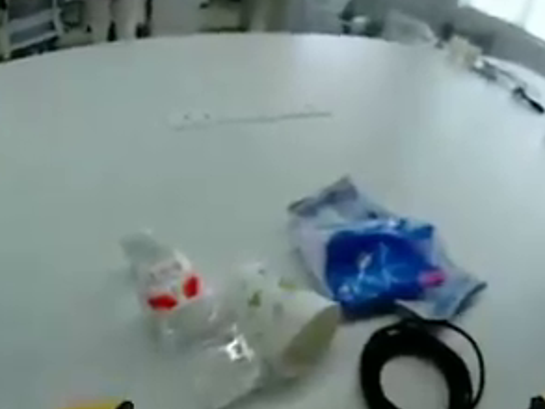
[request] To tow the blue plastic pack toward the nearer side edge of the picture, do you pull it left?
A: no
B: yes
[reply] A
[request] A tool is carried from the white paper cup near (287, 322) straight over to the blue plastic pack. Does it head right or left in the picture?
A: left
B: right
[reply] B
